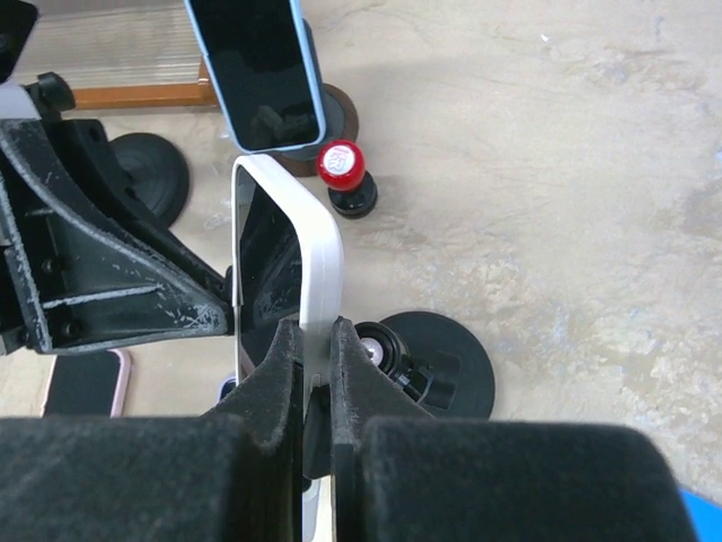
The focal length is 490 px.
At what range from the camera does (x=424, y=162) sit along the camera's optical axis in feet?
1.410

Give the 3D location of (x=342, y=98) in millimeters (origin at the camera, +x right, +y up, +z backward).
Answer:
(-18, 157, -450)

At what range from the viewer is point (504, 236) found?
1.329 ft

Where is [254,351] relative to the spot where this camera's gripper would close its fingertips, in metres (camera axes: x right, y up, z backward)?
(-0.031, -0.015, -0.048)

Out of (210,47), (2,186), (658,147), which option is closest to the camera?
(2,186)

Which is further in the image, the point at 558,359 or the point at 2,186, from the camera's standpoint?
the point at 558,359

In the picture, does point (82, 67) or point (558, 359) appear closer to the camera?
point (558, 359)

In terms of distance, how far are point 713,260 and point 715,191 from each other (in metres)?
0.055

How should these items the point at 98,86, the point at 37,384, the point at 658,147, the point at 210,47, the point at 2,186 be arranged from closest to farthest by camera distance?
the point at 2,186
the point at 210,47
the point at 658,147
the point at 37,384
the point at 98,86

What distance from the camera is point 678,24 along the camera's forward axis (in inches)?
16.83

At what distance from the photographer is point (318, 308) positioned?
0.134 meters

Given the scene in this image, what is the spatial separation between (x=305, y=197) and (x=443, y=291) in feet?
0.895

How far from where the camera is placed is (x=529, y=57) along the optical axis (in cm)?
44.0

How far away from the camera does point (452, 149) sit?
0.429m

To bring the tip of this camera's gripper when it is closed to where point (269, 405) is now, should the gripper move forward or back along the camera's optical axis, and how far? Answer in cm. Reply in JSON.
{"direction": "back", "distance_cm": 6.7}

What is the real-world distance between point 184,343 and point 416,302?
0.205 meters

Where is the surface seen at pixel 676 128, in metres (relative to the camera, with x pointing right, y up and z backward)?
(0.249, 0.113, -0.407)

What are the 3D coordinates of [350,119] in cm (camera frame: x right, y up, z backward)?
(-1.1, 13.6, -44.3)

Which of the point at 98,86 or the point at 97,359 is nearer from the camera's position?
the point at 97,359

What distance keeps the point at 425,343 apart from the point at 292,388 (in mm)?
298

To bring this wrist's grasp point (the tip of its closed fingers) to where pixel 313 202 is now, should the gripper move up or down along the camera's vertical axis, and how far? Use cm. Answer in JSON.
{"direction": "up", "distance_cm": 3.7}

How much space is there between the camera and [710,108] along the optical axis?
1.334 feet

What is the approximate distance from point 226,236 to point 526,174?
0.866ft

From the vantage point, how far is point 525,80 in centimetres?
43.5

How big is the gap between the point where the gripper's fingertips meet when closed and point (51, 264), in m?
0.127

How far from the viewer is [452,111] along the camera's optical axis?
438mm

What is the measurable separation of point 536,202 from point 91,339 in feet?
1.113
